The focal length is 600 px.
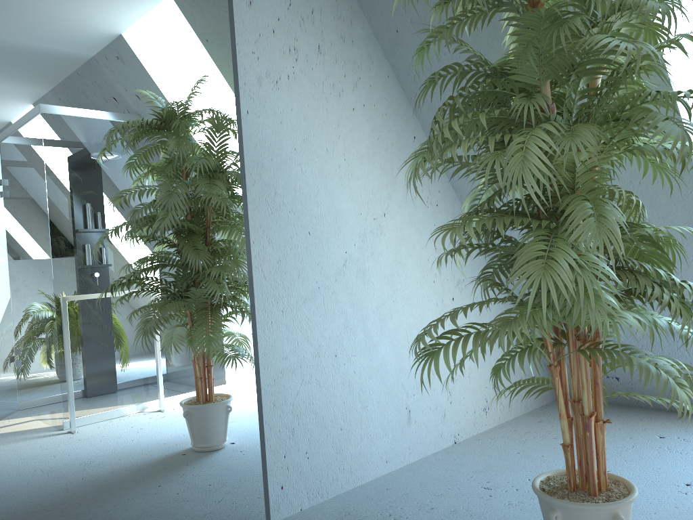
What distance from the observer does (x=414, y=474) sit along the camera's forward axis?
2626mm

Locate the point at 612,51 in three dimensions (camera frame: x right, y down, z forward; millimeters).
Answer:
(656, -514, 1477)

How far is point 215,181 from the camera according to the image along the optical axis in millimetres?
2163

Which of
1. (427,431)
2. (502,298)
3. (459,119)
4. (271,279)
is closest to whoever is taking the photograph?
(459,119)

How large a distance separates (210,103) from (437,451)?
1.91m

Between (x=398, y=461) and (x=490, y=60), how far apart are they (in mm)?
1800

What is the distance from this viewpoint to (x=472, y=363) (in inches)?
124

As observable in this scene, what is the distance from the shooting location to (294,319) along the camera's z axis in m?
2.36

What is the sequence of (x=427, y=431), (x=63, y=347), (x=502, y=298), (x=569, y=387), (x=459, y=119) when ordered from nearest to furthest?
(x=459, y=119) < (x=502, y=298) < (x=63, y=347) < (x=427, y=431) < (x=569, y=387)

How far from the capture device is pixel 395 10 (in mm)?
2615

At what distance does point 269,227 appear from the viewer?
7.54 ft

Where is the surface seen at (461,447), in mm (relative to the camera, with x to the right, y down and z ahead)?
(566, 921, 2943)

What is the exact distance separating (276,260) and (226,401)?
553 mm

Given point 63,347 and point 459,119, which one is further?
point 63,347

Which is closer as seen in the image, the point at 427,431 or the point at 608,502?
the point at 608,502

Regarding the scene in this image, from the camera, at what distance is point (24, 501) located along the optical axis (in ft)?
5.53

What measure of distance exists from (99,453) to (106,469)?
0.06m

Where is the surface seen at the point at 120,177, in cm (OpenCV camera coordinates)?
(-72, -27, 193)

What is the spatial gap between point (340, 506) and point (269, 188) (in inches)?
49.9

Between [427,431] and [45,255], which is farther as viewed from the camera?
[427,431]

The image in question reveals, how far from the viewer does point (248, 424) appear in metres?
2.20

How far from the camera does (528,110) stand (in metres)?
1.59

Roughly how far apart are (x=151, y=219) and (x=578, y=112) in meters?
1.36
